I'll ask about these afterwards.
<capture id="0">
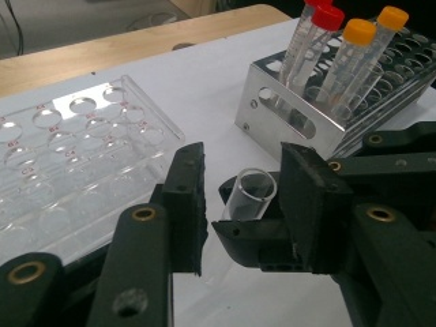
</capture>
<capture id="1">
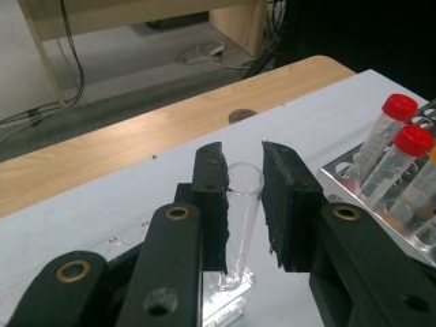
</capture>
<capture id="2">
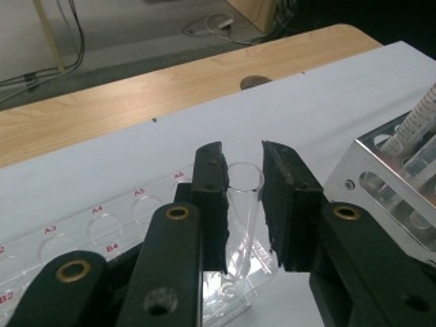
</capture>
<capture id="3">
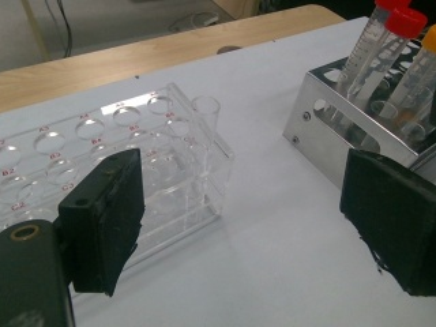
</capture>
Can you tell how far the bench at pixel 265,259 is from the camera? 21.4 centimeters
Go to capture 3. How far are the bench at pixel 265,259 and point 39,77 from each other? 33.0 centimeters
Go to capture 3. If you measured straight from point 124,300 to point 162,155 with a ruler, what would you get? 9.7 centimeters
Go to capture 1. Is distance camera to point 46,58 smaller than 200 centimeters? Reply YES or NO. YES
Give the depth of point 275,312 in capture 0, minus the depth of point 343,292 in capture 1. 13.3 centimeters
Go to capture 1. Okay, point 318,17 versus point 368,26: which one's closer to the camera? point 368,26
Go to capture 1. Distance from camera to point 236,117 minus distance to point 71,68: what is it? -129.2 centimeters
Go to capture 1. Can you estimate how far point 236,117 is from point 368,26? 88.1 centimeters
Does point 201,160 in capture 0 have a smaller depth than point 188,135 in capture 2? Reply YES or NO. YES
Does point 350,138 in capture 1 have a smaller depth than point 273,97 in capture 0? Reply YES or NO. NO
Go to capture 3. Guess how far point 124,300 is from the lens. 18.7 centimeters
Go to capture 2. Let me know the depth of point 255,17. 185.0 centimeters
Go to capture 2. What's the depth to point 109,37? 167.4 centimeters
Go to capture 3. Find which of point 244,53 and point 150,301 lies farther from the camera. point 244,53
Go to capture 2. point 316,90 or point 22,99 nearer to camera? point 316,90
